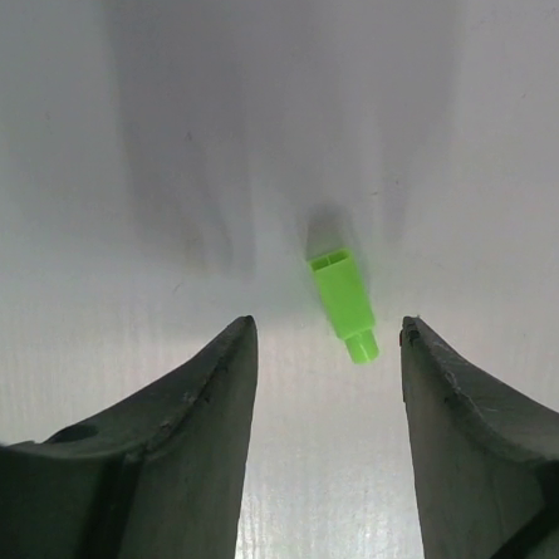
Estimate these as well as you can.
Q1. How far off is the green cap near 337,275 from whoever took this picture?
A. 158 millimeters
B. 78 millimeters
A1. A

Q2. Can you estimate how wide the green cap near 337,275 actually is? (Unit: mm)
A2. 13 millimeters.

